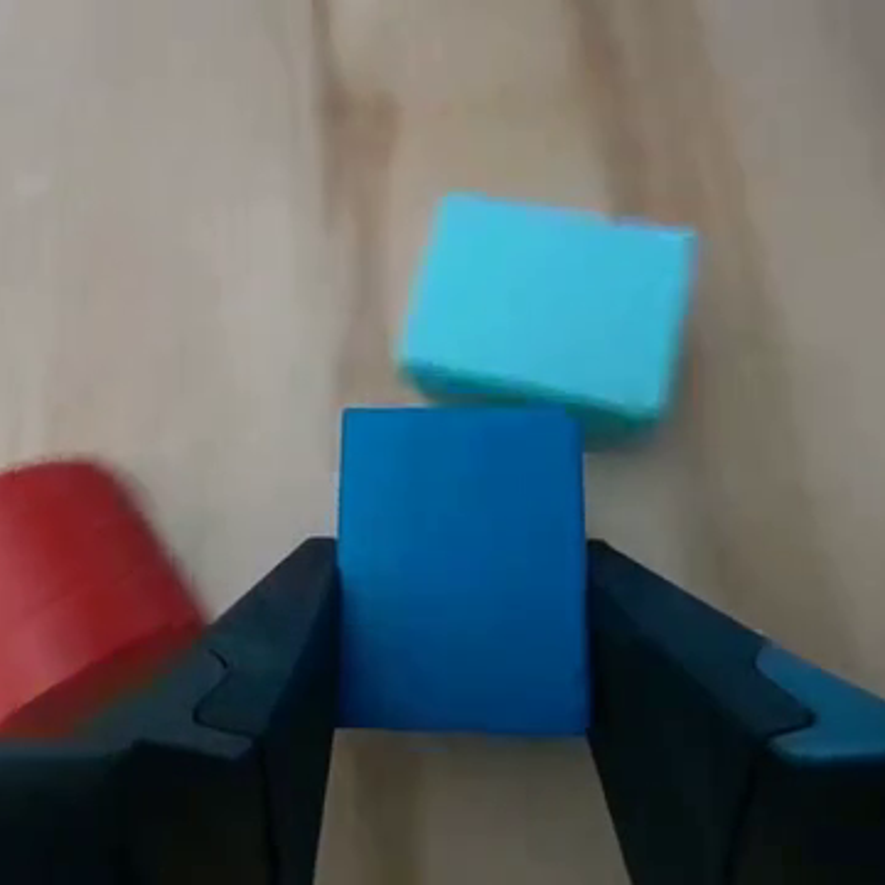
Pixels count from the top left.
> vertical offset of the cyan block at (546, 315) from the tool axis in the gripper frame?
Up: 3.6 cm
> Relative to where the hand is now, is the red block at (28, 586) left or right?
Left
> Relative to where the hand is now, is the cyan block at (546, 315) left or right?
Right
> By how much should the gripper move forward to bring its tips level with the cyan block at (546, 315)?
1.1 cm
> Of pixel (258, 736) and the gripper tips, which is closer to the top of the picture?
The gripper tips
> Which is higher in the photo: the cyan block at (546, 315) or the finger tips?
The cyan block at (546, 315)
